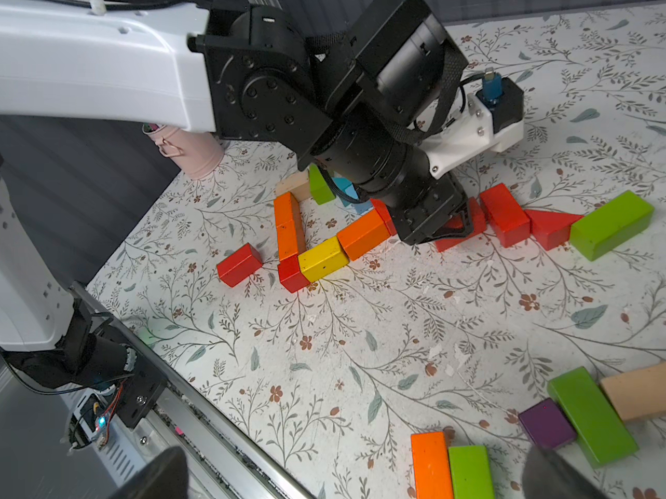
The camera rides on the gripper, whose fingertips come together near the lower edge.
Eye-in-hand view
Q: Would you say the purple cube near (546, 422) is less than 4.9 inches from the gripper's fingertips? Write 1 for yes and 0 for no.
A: 0
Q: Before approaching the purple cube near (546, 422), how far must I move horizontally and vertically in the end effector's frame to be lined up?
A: right by 5.6 inches, down by 5.2 inches
